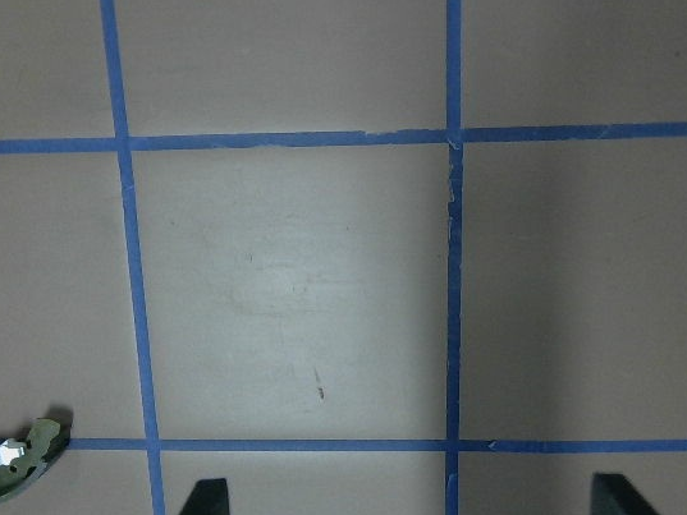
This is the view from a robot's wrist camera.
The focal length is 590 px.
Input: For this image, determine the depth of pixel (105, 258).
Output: 45.6 cm
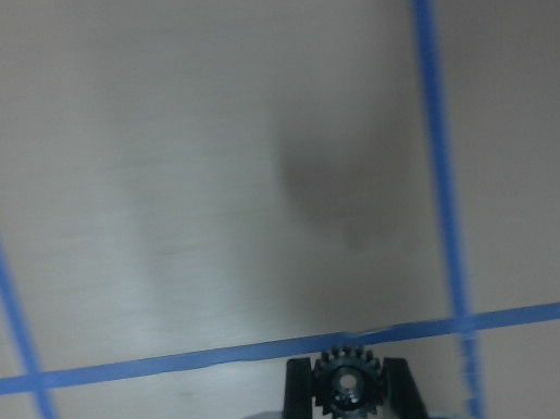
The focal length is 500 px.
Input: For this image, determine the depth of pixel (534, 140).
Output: 24.7 cm
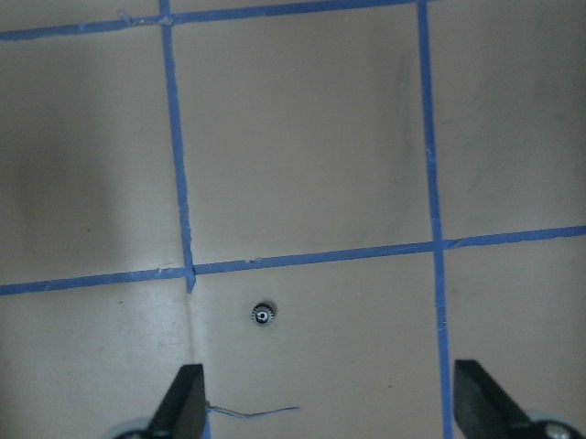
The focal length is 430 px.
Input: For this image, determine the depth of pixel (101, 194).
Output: 41.1 cm
